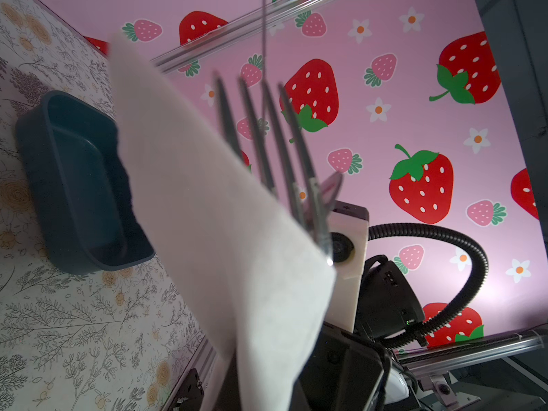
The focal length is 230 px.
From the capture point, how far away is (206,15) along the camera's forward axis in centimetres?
60.9

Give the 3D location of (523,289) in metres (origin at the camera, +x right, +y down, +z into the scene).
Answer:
(0.671, 0.212, 0.652)

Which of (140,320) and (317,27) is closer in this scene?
(140,320)

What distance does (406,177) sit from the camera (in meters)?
0.66

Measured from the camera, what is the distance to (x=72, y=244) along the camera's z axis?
26.5 centimetres

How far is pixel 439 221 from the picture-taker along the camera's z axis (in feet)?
2.15

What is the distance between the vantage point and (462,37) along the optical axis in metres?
0.64

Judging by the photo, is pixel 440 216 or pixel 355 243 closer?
pixel 355 243

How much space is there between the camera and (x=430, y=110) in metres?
0.65

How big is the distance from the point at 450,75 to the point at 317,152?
0.38 metres

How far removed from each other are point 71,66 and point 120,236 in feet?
1.06

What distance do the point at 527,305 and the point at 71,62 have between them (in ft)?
3.97

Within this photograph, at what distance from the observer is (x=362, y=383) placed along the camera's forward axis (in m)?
0.12

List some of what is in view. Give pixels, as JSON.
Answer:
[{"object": "paper napkin", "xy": [219, 231]}]

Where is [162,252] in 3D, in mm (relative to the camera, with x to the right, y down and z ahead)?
(-37, 15, 75)

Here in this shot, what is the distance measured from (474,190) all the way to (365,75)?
1.343 feet

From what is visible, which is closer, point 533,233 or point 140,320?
point 140,320

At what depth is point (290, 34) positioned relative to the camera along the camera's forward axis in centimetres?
67.5
